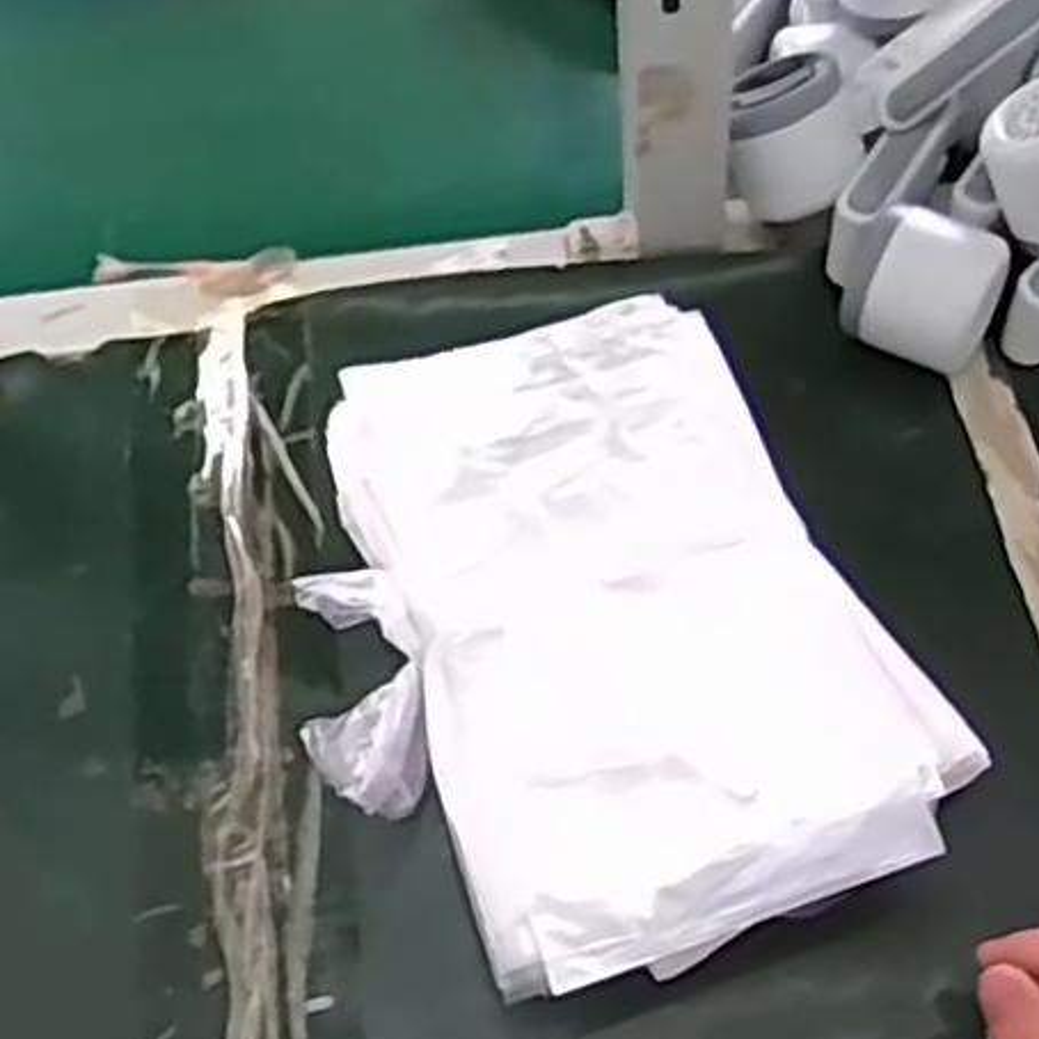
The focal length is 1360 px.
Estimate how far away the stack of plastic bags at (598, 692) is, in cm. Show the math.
Edge pixels: (353, 365), (729, 943)
True span: about 24.6 cm
Span in the image = sqrt((729 - 353)^2 + (943 - 365)^2) = 690 px
Distance = focal length * true span / span in the image = 1360 * 24.6 / 690 = 48.5 cm
